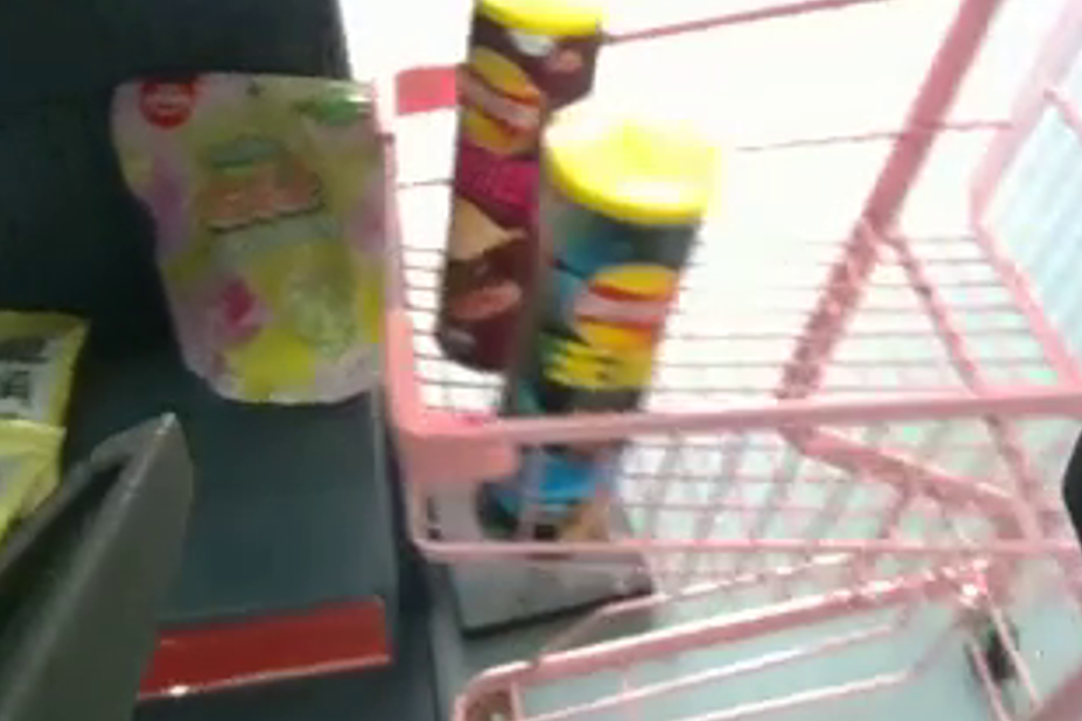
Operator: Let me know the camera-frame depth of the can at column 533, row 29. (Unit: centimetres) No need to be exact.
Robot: 50
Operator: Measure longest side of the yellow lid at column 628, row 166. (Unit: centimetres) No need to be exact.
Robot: 6
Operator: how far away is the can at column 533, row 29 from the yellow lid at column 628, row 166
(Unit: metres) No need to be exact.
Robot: 0.13
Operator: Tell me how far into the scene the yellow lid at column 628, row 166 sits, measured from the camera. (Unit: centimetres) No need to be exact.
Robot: 41
